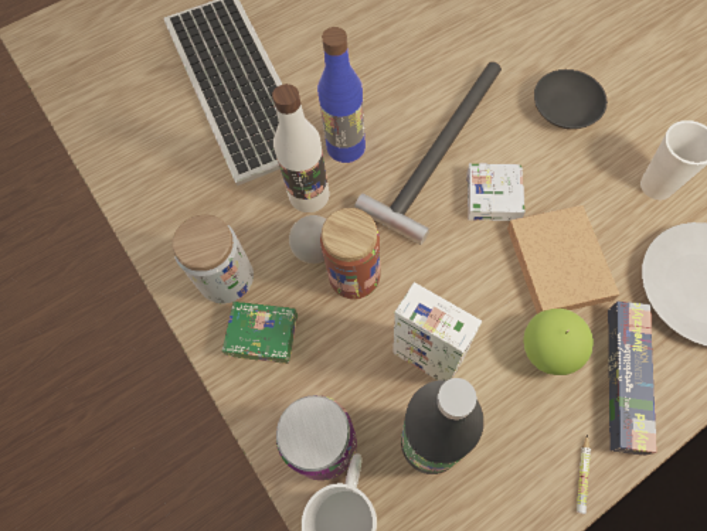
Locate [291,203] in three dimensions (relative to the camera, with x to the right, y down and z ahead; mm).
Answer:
(-92, -92, 893)

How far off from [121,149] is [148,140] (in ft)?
0.138

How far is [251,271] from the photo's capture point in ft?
2.737

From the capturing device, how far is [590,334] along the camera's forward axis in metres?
0.732

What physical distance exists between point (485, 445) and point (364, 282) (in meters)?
0.253

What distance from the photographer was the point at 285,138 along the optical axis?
0.738 meters

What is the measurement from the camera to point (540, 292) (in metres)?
0.795

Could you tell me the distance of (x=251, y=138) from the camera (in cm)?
92.4

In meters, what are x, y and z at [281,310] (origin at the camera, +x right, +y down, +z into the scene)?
(-0.095, 0.059, 0.802)

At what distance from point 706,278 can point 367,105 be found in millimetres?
558

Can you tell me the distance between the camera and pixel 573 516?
0.713m

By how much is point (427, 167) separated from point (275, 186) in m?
0.228

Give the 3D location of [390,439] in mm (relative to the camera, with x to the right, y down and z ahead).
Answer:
(46, 218, 758)

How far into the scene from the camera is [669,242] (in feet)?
2.706

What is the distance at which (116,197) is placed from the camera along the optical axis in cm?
91.4

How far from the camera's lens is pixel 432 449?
22.06 inches

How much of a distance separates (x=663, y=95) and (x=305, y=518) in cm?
82.3
